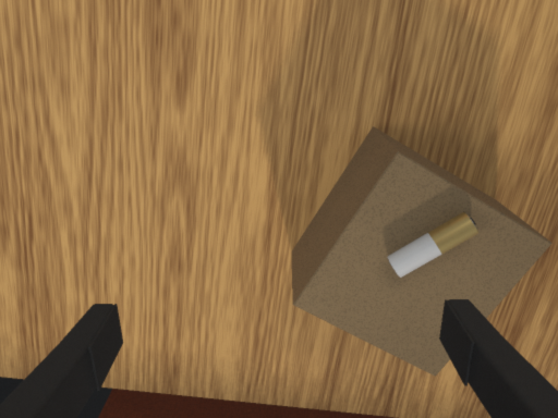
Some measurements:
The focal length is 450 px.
Distance of the box near (389, 220) from camera < 10 centimetres?
Answer:
No.
Is the battery near (433, 244) nearer the camera than the point at (557, 198) is?
Answer:
Yes.
Which lies at the greater depth: the point at (135, 378) or the point at (416, 330)?
Answer:
point at (135, 378)
Give me the depth of the point at (292, 80). In centimetres, please.
Answer:
30.7
Distance of the point at (69, 240) from the lens, in centimetres?
Answer:
35.2
Checking: how far is the point at (416, 330) from the box near (389, 220), in centimetres?
Answer:
7.9
Depth-wise, which is further back, the point at (265, 7) or the point at (12, 332)?
Answer:
point at (12, 332)
